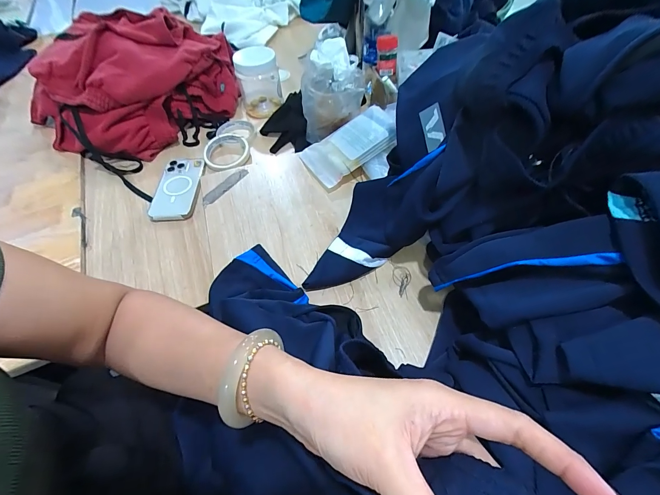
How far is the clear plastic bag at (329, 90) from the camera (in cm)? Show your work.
Edge pixels: (318, 35), (325, 137)
Physical size ≈ 18.5 cm
Size in the image = √((325 − 318)² + (137 − 35)²) = 102 px
Focal length ≈ 320 px
Depth = focal length × physical size / size in the image = 320 × 18.5 / 102 = 58.0 cm
